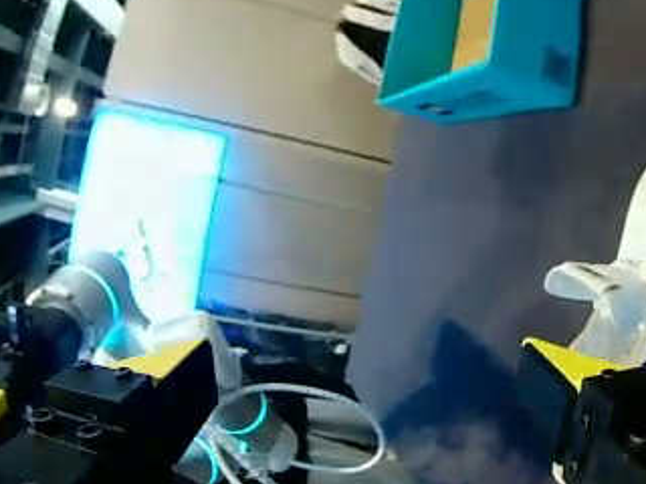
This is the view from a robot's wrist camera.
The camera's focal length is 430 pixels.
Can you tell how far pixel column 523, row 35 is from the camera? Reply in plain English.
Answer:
The distance between the lens and pixel column 523, row 35 is 0.41 m.
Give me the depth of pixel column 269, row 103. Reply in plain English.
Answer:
Pixel column 269, row 103 is at a depth of 1.96 m.
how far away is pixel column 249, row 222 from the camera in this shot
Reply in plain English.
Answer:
Seen from the camera, pixel column 249, row 222 lies at a depth of 2.08 m.
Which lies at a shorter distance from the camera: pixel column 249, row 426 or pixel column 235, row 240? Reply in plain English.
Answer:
In this photo, of pixel column 249, row 426 and pixel column 235, row 240, the one closer to the camera is pixel column 249, row 426.
